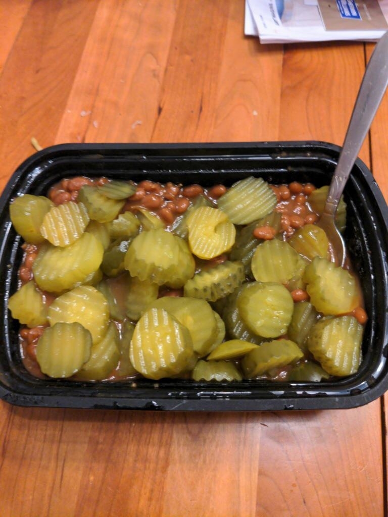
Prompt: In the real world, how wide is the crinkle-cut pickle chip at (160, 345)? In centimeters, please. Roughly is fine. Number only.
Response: 3

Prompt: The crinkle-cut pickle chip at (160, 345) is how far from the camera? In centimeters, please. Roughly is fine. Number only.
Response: 30

